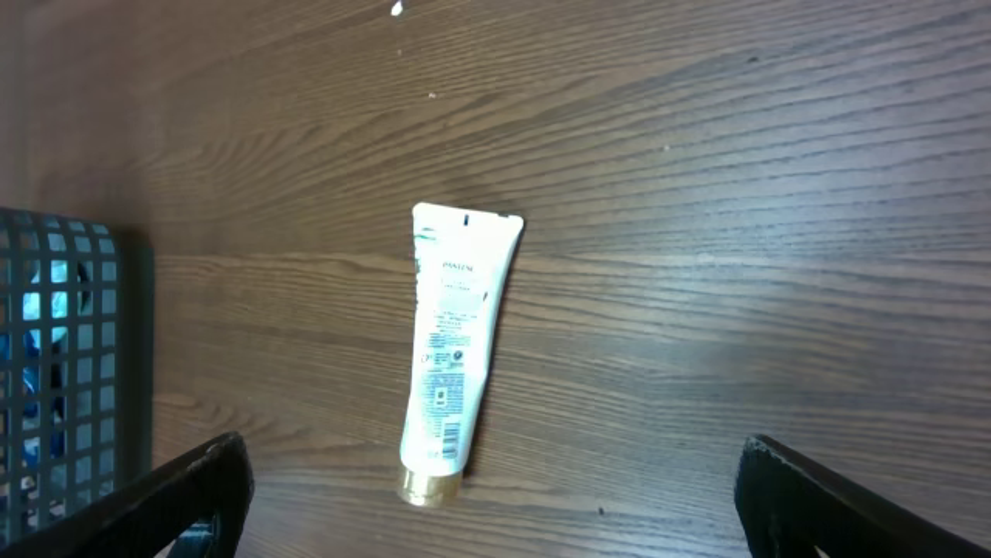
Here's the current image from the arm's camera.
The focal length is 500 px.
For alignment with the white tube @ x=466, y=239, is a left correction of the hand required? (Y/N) Y
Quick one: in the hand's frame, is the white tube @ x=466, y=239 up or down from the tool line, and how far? 5 centimetres down
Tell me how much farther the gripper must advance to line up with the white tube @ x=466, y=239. about 26 centimetres
